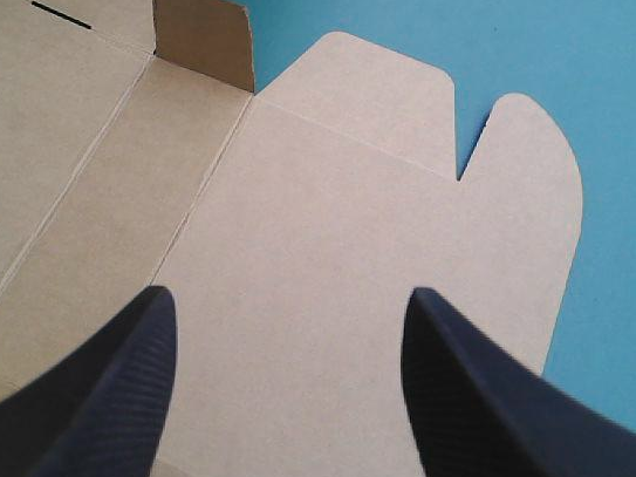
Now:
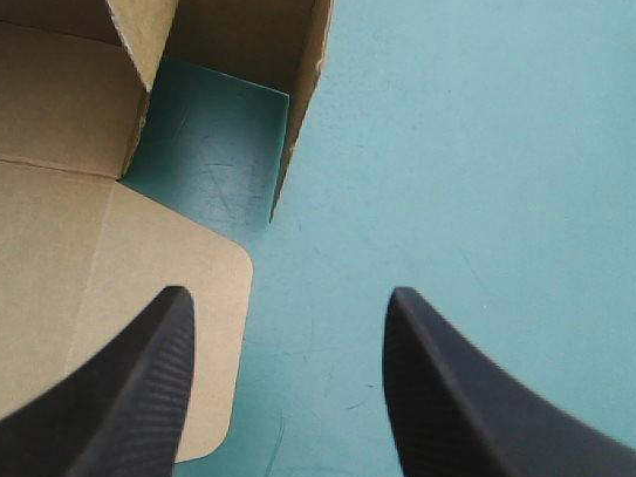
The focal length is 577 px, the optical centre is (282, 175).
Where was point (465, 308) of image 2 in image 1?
out of view
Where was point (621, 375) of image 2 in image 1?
out of view
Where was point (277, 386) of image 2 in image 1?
out of view
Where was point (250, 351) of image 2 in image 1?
out of view
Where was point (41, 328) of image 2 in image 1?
[188, 453]
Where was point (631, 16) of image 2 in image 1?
out of view
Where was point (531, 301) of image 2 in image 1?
out of view
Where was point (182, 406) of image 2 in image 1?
on the gripper
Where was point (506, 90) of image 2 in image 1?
out of view
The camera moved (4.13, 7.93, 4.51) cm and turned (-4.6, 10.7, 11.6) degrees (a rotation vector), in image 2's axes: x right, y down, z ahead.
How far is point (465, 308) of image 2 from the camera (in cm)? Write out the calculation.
In image 1: out of view, so can't triangulate
Depth by eye ≈ 38.3 cm
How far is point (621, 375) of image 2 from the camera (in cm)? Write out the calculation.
In image 1: out of view, so can't triangulate
Depth by eye ≈ 38.3 cm
